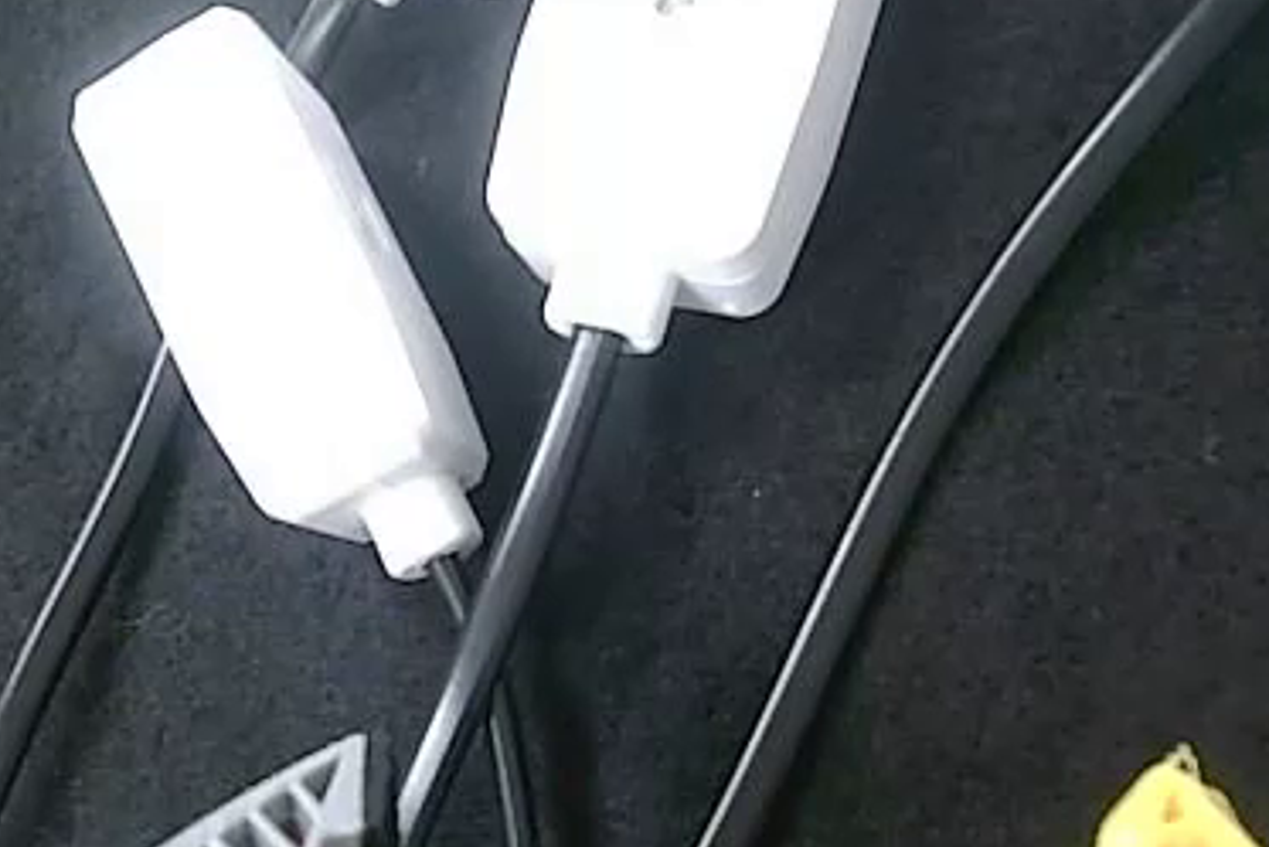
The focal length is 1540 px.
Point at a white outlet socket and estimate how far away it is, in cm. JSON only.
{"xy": [712, 42], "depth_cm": 14.7}
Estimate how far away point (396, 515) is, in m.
0.15
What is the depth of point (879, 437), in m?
0.15
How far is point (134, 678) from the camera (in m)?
0.17
